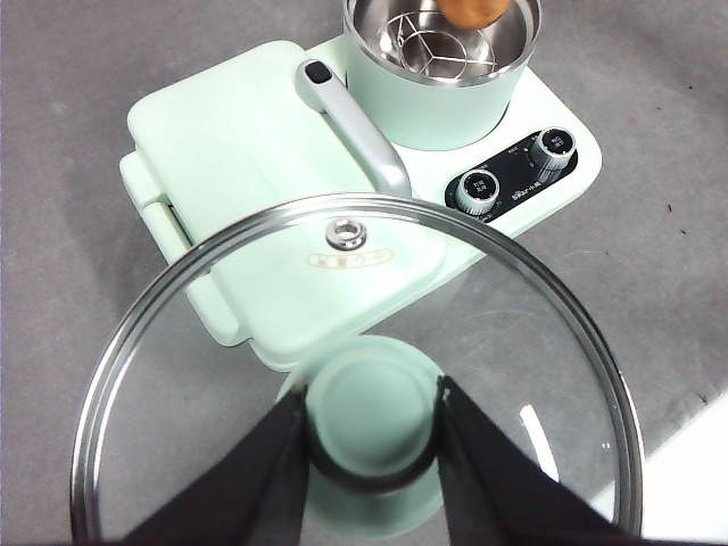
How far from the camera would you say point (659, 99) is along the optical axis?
0.564 metres

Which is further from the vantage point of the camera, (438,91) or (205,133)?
(205,133)

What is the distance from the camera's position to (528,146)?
45.7 centimetres

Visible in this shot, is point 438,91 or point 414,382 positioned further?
point 438,91

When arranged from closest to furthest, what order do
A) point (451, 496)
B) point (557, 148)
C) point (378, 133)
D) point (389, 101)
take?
point (451, 496) < point (378, 133) < point (389, 101) < point (557, 148)

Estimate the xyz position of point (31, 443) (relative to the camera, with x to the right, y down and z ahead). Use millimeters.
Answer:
(-266, 132, 403)

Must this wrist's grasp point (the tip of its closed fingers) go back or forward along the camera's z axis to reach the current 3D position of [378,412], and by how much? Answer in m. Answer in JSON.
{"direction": "back", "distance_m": 0.017}

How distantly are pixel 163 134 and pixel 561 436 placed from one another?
14.75 inches

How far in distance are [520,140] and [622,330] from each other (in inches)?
7.53

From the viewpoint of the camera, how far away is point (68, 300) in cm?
44.9

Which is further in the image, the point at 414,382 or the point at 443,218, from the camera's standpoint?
the point at 443,218

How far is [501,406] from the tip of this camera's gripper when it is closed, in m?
0.070

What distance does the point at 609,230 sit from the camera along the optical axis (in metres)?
0.498

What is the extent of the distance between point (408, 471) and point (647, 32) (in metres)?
0.670

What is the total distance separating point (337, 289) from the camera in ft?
1.206

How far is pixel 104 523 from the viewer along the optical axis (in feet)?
0.448

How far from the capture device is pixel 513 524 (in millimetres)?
70

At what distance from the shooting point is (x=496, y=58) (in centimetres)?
45.1

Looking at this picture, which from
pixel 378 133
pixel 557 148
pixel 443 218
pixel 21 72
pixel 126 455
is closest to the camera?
pixel 126 455

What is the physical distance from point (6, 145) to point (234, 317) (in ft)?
1.098

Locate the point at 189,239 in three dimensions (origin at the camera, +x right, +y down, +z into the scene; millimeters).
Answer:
(-142, -27, 401)

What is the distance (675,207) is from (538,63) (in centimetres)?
21.4

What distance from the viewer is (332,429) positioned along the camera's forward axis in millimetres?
104

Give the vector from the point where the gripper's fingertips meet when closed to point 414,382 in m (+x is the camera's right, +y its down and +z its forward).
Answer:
(0.008, -0.006, -0.014)

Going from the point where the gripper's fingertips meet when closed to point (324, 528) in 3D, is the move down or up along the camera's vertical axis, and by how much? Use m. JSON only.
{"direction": "down", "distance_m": 0.028}

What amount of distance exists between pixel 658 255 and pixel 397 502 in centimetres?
46.8

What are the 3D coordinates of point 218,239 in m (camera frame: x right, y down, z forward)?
(-0.049, -0.011, 0.164)
